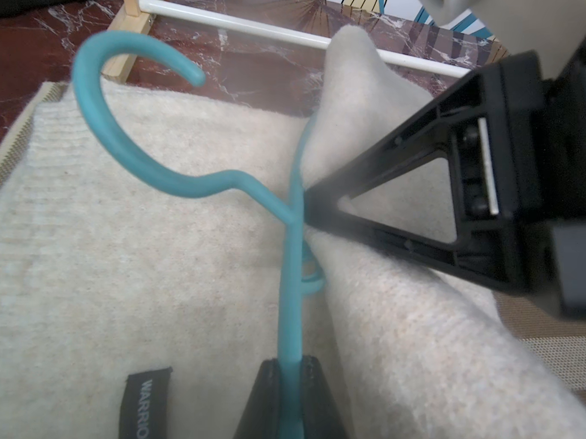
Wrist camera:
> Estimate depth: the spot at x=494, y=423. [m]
0.081 m
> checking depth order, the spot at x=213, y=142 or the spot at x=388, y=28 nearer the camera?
The spot at x=213, y=142
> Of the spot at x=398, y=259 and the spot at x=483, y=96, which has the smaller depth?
The spot at x=483, y=96
